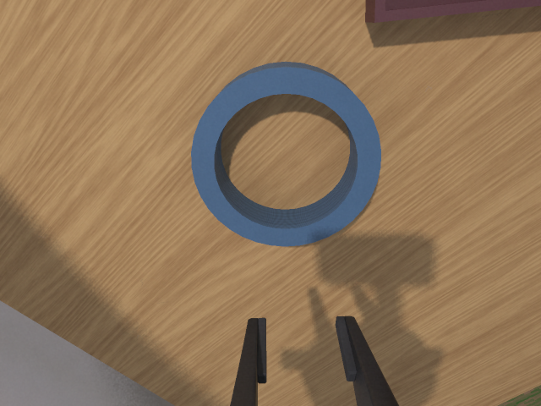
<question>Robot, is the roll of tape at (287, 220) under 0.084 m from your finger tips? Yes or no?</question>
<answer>no</answer>
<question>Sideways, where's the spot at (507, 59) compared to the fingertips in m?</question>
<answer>Roughly 0.115 m right for the spot at (507, 59).</answer>
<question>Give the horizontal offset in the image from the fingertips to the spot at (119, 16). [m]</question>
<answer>0.084 m left, more or less.</answer>
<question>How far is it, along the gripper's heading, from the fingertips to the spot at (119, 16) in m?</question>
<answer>Close to 0.132 m.</answer>
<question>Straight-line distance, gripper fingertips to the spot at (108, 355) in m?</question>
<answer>The gap is 0.249 m.</answer>
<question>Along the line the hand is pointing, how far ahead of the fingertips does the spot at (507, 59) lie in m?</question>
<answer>0.121 m ahead.</answer>
